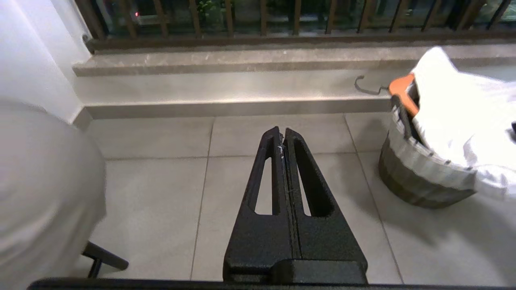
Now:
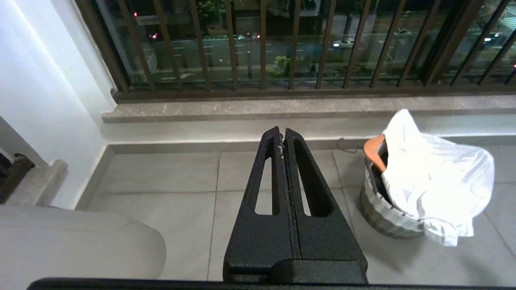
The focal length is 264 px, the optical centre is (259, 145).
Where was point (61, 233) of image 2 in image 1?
out of view
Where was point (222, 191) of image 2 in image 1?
[215, 157]
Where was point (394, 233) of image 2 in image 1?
[428, 197]
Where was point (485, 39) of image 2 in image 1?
out of view
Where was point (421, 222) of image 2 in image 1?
[473, 171]
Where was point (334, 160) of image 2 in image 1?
[346, 124]
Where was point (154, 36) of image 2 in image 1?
out of view
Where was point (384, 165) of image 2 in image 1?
[416, 107]
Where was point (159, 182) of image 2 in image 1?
[142, 148]
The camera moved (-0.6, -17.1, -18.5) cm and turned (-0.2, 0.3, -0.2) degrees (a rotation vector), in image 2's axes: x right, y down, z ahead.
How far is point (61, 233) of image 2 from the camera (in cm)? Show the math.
In image 1: out of view, so can't triangulate
Depth ≈ 38.0 cm
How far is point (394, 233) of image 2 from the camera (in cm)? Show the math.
In image 1: (428, 197)
Lens distortion: small
Corrected for the turn = (428, 197) rotated by (0.2, -0.3, 0.2) degrees = (426, 196)
Shift in y = 196 − 233 = -37 px
Pixels from centre = 196 − 145 = 51 px
Depth = (focal length × move down − pixels from centre × move ahead) ÷ shift = (264 × (-17.1) − 51 × (-18.5)) ÷ (-37) = (-4514.4 − (-943.5)) ÷ (-37) = -3570.9 ÷ (-37) = 96.5 cm
